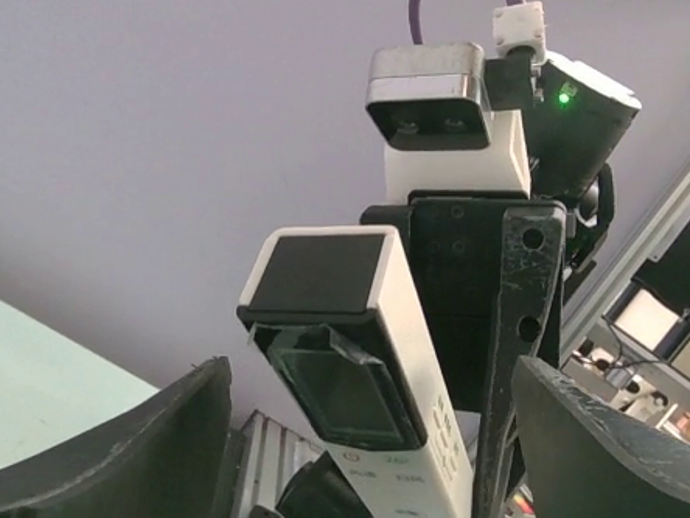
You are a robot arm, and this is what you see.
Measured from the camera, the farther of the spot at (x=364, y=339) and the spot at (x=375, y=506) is the spot at (x=375, y=506).
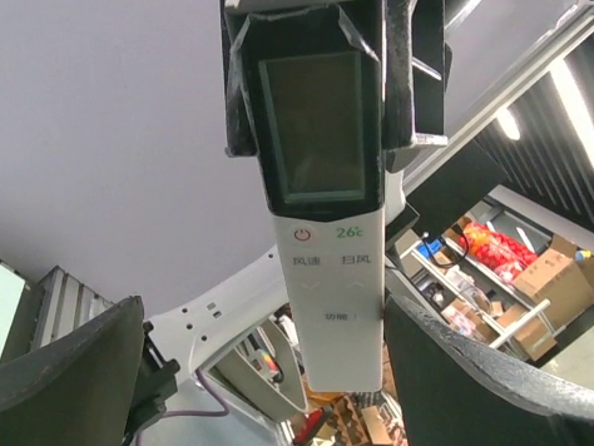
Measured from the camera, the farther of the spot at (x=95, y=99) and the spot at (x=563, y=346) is the spot at (x=563, y=346).
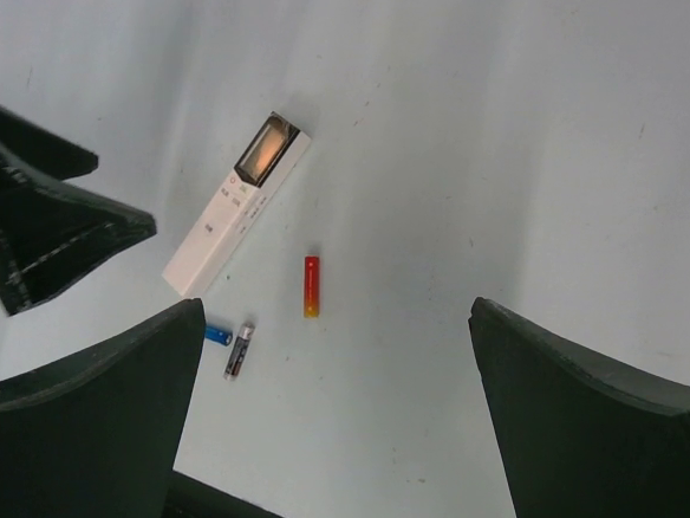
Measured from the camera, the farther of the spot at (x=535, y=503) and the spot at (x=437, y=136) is the spot at (x=437, y=136).
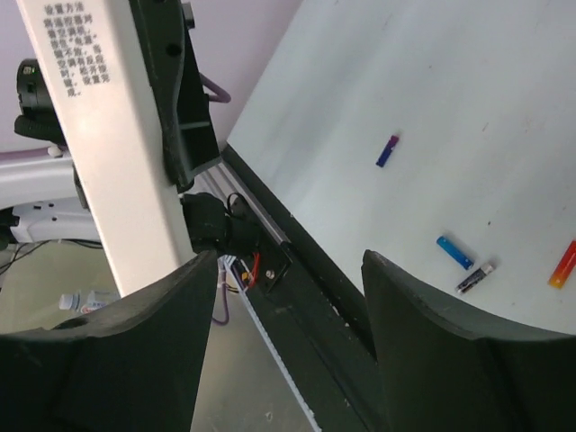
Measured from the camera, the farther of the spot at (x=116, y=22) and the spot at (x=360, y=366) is the spot at (x=360, y=366).
